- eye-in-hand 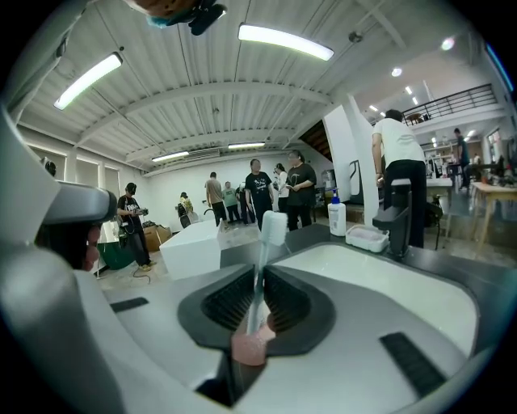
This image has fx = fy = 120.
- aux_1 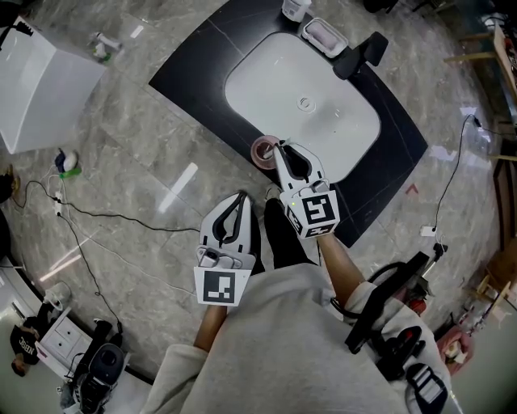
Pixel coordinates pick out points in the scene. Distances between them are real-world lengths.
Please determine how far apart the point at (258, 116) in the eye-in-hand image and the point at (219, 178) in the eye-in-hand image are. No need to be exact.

2.3 metres

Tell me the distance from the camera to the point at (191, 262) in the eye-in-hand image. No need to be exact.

1.2 metres

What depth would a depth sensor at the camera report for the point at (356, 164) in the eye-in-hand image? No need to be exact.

2.2 metres

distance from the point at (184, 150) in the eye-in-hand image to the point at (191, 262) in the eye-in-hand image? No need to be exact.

3.1 metres

